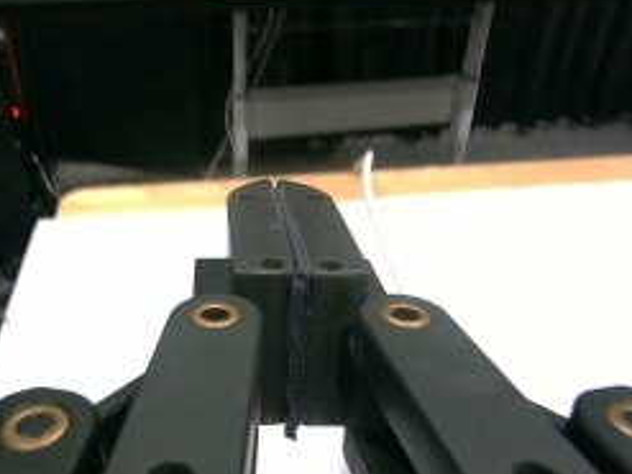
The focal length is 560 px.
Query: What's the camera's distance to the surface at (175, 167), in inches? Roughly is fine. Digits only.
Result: 79
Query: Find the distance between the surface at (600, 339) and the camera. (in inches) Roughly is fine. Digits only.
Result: 14
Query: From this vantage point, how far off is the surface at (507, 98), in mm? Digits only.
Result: 2624
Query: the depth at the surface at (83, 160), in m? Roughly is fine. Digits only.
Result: 1.94
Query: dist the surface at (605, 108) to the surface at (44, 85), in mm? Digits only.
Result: 2387
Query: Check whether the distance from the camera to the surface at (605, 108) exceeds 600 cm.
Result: No.
